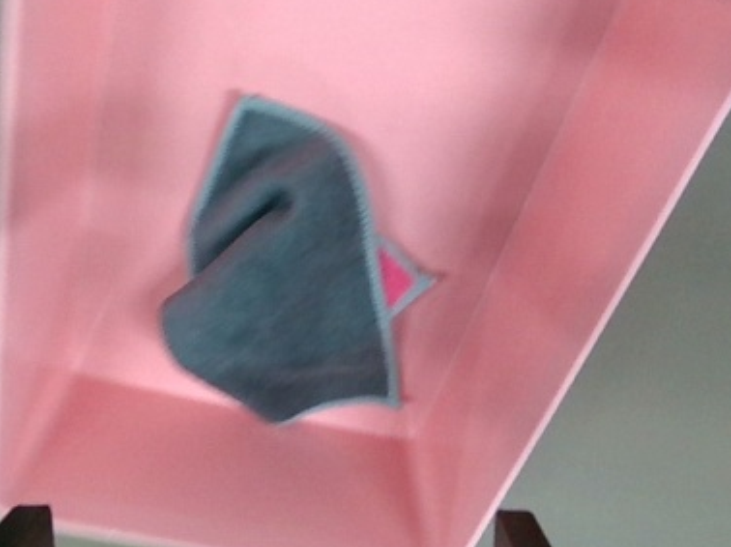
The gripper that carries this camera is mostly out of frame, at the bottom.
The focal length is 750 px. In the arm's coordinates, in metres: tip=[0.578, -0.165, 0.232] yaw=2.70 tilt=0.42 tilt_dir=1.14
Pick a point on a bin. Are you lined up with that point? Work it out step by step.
Bin: pixel (95, 78)
Spot straight below the gripper: (299, 140)
Error right in the image ≈ -0.093 m
Error up in the image ≈ 0.031 m
Image right, in the arm's axes = (cos(yaw), sin(yaw)) = (cos(2.70), sin(2.70)) = (-0.904, 0.427)
Image up, in the arm's axes = (-sin(yaw), cos(yaw)) = (-0.427, -0.904)
Move = error right · image right + error up · image up = -0.093 · (-0.904, 0.427) + 0.031 · (-0.427, -0.904) = (0.071, -0.068) m
New position = tip + move = (0.578, -0.165) + (0.071, -0.068) = (0.649, -0.233) m
Distance to move = √(0.071² + (-0.068)²) = 0.098 m
Lined up (within 0.02 m)? 0.098 ≥ 0.02, so no
